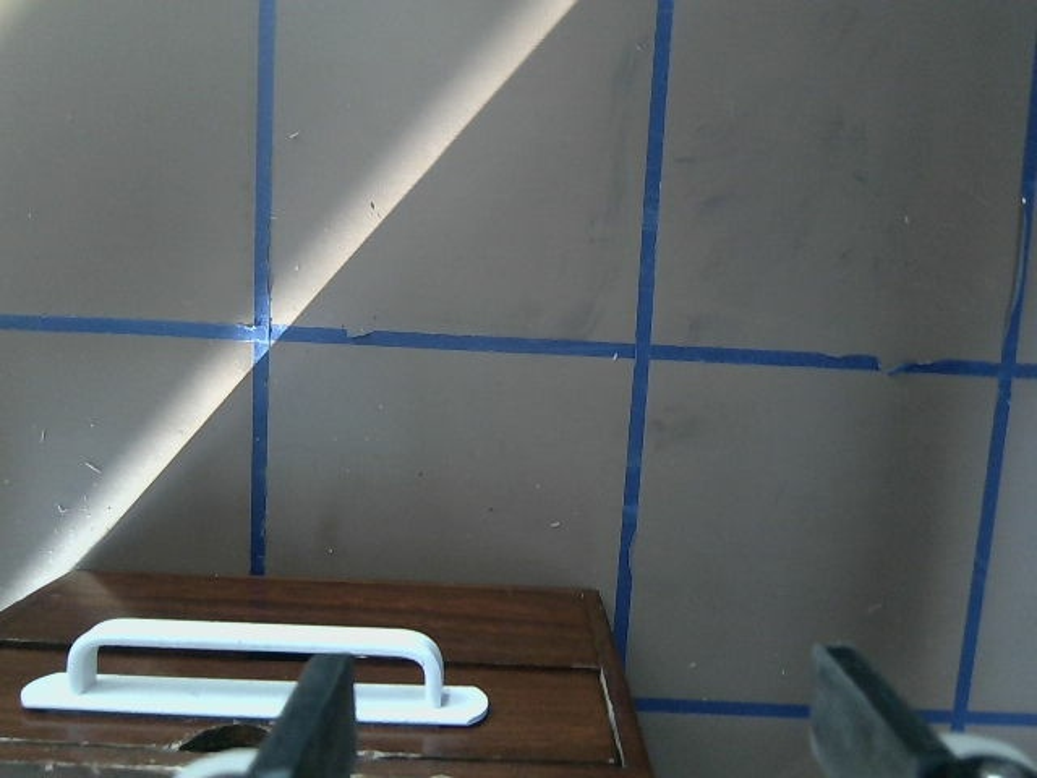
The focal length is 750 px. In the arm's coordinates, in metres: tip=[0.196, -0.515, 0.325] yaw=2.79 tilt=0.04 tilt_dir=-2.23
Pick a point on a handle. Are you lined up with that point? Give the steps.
Handle: pixel (251, 634)
Where the gripper would land: (538, 450)
Offset right in the image ~ -0.130 m
Offset up in the image ~ -0.055 m
Image right, in the arm's axes = (cos(yaw), sin(yaw)) = (cos(2.79), sin(2.79)) = (-0.939, 0.344)
Image up, in the arm's axes = (-sin(yaw), cos(yaw)) = (-0.344, -0.939)
Move = offset right * image right + offset up * image up = -0.130 * (-0.939, 0.344) + (-0.055) * (-0.344, -0.939) = (0.141, 0.007) m
New position = tip + move = (0.196, -0.515) + (0.141, 0.007) = (0.337, -0.508) m
Length of the move = sqrt(0.141**2 + 0.007**2) = 0.141 m
Lined up (within 0.02 m)? 0.141 >= 0.02, so no
